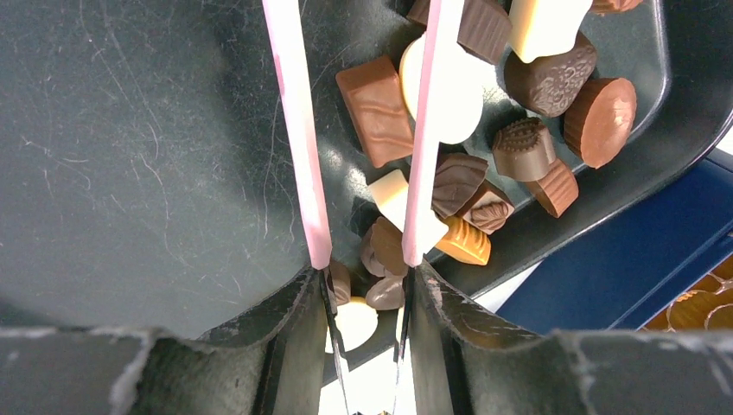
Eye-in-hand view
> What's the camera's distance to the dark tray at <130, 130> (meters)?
It's 0.132 m away.
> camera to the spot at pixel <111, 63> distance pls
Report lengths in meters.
Somewhere near 0.119 m.
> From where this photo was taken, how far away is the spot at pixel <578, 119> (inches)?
It's 5.9 in away.
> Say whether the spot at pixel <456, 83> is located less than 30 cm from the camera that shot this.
Yep
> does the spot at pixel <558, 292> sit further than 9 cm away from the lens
Yep
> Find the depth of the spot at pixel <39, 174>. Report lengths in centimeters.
About 13.5 cm.
